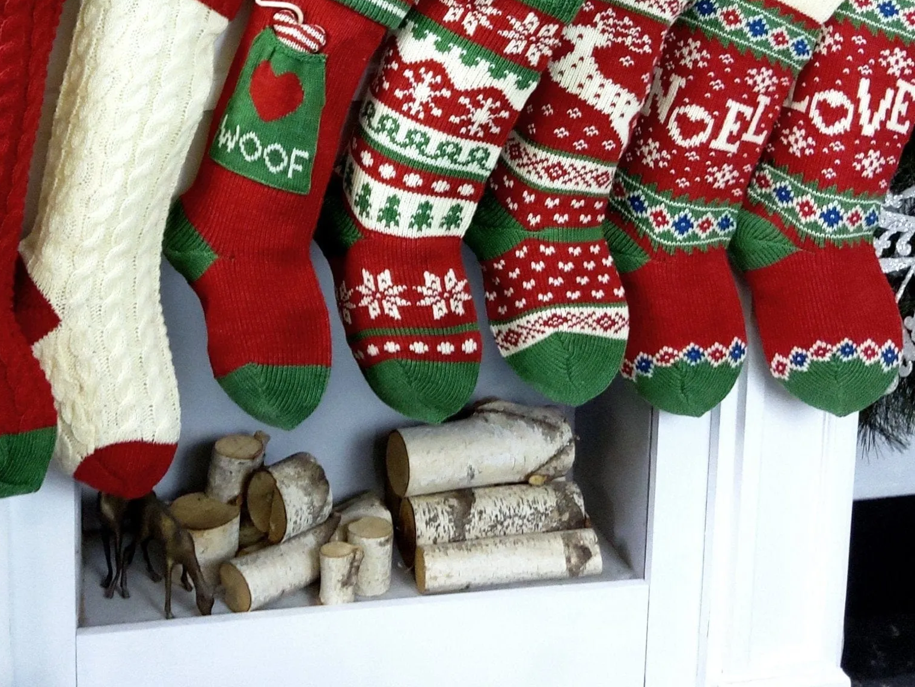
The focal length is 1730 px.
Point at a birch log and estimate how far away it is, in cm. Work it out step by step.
Location: (488, 514)
Endpoints: (399, 526), (584, 501)
Span in pixels = √((584 - 399)² + (526 - 501)²) = 187 px
Actual span ≈ 19.0 cm
Distance from the camera = focal length × actual span / span in pixels = 1730 × 19.0 / 187 = 175.8 cm
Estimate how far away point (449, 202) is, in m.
1.53
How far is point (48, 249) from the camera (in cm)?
145.2
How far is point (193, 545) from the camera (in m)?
1.64
